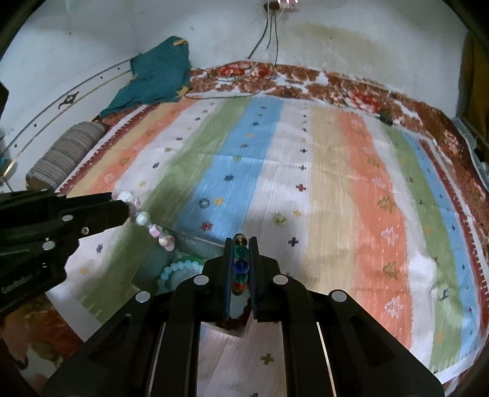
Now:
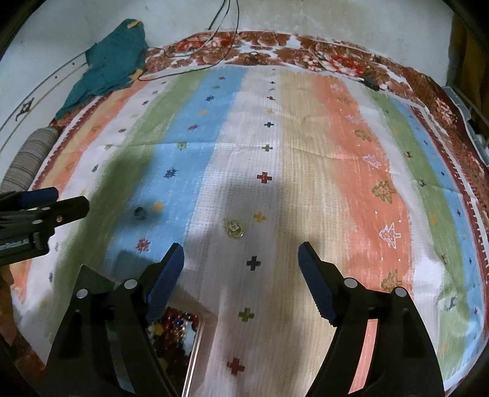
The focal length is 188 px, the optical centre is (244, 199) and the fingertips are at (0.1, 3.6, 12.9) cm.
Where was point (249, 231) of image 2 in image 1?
[290, 221]
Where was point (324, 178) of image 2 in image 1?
[342, 192]
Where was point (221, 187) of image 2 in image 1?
[270, 191]
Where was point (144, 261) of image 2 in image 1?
[207, 237]
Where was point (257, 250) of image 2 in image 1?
[295, 234]
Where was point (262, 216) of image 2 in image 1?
[298, 213]
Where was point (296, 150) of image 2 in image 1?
[323, 171]
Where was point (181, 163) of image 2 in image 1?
[237, 171]
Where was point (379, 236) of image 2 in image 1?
[381, 235]
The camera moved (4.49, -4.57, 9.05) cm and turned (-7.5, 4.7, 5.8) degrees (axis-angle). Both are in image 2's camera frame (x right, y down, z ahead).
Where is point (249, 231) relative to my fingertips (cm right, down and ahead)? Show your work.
Same point in image 1: (290, 221)
Lens distortion: small
With the camera's turn undone = (290, 221) rotated by (7.5, -4.7, -5.8) degrees = (274, 192)
Disparity in y = 192 - 231 = -39 px
Pixels from centre = 192 - 199 = -7 px
Depth = (focal length * move down - pixels from centre * move ahead) / disparity = (188 * (-4.57) - (-7) * 9.05) / (-39) = (-859.16 - (-63.35)) / (-39) = -795.81 / (-39) = 20.4 cm
Right of the camera = (x - centre x) * depth / focal length = (249 - 244) * 20.4 / 188 = 0.5 cm
Down from the camera = (y - centre y) * depth / focal length = (231 - 199) * 20.4 / 188 = 3.5 cm
From the fingertips = (right, down, depth) - fingertips = (0.5, 3.5, 20.4) - (0.1, 3.6, 12.9) = (0.4, -0.1, 7.5) cm
Would closing now pinch that exact spot? no
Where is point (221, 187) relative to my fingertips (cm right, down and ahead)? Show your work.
Same point in image 1: (270, 191)
Lens distortion: small
With the camera's turn undone = (270, 191) rotated by (7.5, -4.7, -5.8) degrees = (253, 164)
Disparity in x = 253 - 221 = 32 px
Pixels from centre = 253 - 244 = 9 px
Depth = (focal length * move right - pixels from centre * move ahead) / disparity = (188 * 4.49 - 9 * 9.05) / 32 = (844.12 - 81.45) / 32 = 762.67 / 32 = 23.8 cm
Right of the camera = (x - centre x) * depth / focal length = (221 - 244) * 23.8 / 188 = -2.9 cm
Down from the camera = (y - centre y) * depth / focal length = (187 - 199) * 23.8 / 188 = -1.5 cm
From the fingertips = (right, down, depth) - fingertips = (-2.9, -1.5, 23.8) - (0.1, 3.6, 12.9) = (-3.0, -5.1, 10.9) cm
Would closing now pinch that exact spot? no
